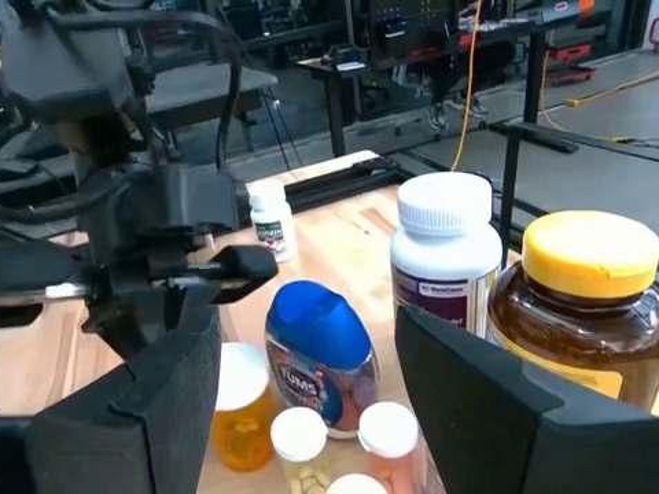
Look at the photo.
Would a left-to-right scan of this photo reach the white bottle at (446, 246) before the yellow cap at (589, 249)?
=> yes
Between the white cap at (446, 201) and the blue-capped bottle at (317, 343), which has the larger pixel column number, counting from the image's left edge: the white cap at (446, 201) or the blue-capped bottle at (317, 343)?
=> the white cap
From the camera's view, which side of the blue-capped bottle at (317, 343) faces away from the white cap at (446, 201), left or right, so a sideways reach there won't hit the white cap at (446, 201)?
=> left
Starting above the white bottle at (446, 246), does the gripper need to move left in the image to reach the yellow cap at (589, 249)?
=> no
